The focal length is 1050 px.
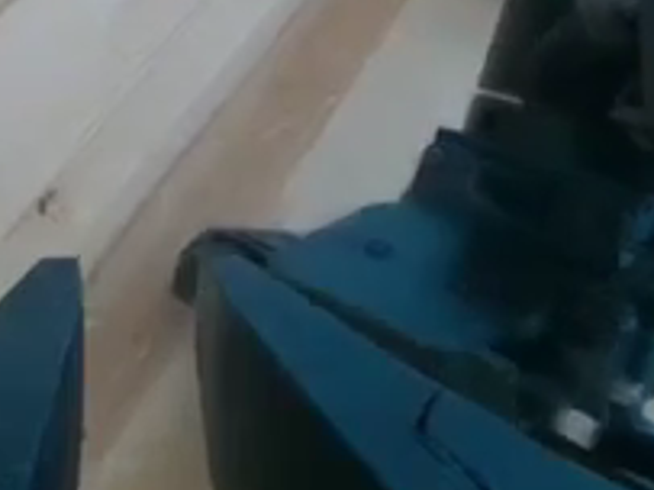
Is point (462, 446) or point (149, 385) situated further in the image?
point (149, 385)

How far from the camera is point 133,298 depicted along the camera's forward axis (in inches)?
12.41

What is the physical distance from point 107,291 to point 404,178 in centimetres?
14.6

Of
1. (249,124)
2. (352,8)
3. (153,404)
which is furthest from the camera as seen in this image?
(352,8)

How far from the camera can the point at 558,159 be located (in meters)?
0.25

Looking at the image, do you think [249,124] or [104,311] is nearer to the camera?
[104,311]

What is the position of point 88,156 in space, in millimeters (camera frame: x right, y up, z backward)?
(-76, 28, -330)

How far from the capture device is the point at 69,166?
32.3 centimetres

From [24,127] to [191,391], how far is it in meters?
0.10

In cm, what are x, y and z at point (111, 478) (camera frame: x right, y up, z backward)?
(-5.8, -6.3, -28.4)

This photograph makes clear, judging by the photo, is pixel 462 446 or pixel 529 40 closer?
pixel 462 446

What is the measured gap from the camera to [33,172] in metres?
0.31

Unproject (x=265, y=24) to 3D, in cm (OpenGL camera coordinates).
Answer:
(-2.4, 8.7, -41.5)

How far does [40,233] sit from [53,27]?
0.273ft

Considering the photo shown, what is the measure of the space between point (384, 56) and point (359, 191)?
7.8cm

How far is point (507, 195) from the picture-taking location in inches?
10.06

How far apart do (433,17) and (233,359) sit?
0.41m

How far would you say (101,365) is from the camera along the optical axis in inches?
11.73

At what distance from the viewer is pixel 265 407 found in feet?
0.28

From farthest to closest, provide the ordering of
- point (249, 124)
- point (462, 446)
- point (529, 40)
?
1. point (249, 124)
2. point (529, 40)
3. point (462, 446)

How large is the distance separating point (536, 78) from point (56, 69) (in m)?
0.16

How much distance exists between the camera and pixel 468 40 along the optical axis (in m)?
0.49

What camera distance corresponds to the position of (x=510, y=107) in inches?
10.07
